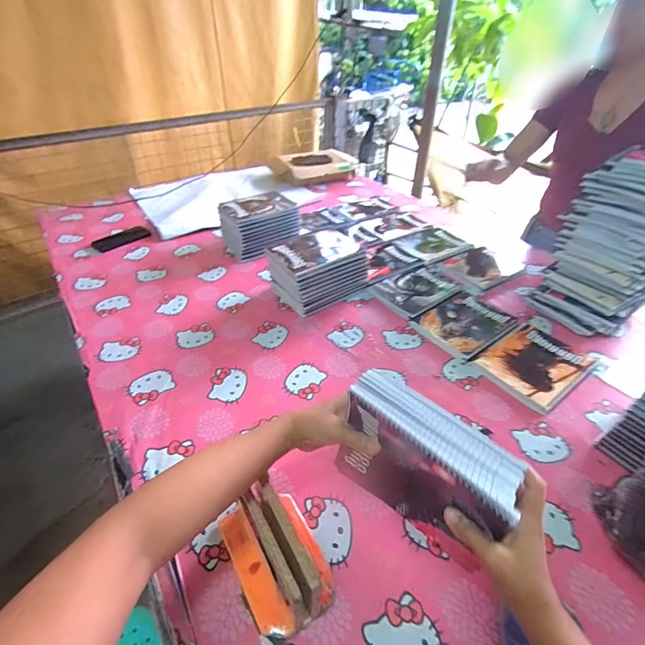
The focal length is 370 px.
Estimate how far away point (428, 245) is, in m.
1.111
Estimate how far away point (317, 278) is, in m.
0.852
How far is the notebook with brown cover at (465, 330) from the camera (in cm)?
83.5
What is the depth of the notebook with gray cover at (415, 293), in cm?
93.2
